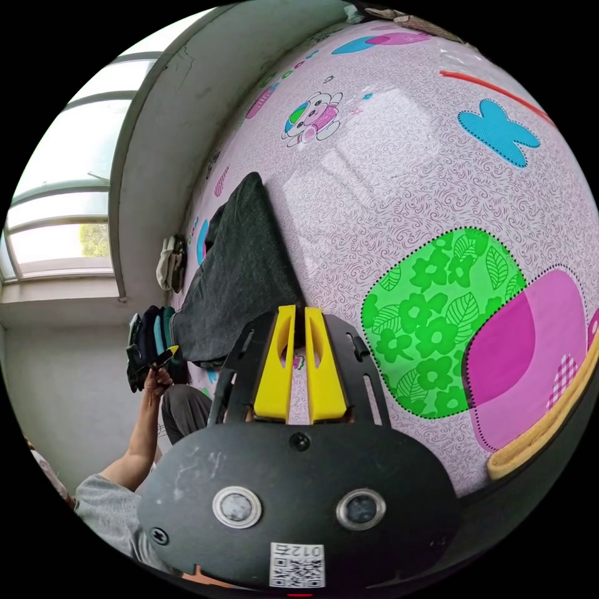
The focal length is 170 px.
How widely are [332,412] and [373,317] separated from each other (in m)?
0.10

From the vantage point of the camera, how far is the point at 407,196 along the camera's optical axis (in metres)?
0.11

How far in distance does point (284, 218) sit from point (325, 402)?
0.710 feet

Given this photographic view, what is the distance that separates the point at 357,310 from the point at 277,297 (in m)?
0.09

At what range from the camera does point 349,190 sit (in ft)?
0.48

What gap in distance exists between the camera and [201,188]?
580 mm

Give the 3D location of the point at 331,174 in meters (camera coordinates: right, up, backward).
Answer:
(0.035, 0.143, -0.159)

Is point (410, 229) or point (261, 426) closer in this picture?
point (261, 426)

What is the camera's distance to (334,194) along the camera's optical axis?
0.16m

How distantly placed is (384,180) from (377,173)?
11 millimetres

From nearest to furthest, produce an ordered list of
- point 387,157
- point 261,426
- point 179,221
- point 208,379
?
point 261,426
point 387,157
point 208,379
point 179,221

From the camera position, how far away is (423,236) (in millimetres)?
105

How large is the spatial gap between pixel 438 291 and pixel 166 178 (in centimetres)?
107.2

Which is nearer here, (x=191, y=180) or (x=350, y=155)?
(x=350, y=155)

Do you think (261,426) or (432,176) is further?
(432,176)

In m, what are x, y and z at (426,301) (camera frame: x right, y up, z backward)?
(0.093, 0.002, -0.108)

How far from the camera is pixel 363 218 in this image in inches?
5.47

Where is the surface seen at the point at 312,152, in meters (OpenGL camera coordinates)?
(0.017, 0.197, -0.175)

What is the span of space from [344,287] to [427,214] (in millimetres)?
95

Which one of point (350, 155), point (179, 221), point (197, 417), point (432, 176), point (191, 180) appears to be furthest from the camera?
point (179, 221)

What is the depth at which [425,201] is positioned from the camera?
0.327ft

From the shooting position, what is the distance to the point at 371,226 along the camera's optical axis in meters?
0.14

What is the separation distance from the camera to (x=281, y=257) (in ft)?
0.65
